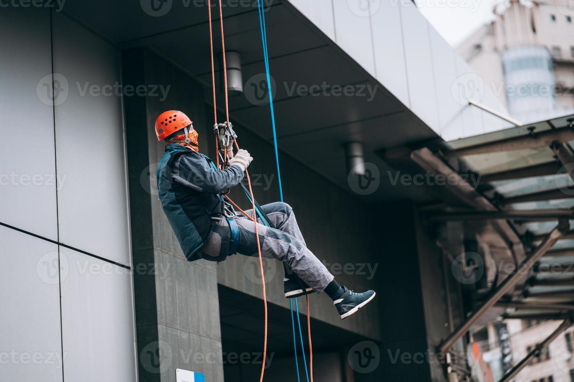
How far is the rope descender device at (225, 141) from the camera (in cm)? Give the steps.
Edges: (221, 123), (227, 165)
Physical size ≈ 40.3 cm
Size in the image = √((227 - 221)² + (165 - 123)²) = 42 px
Focal length ≈ 830 px
Depth = focal length · physical size / size in the image = 830 · 40.3 / 42 = 796.4 cm
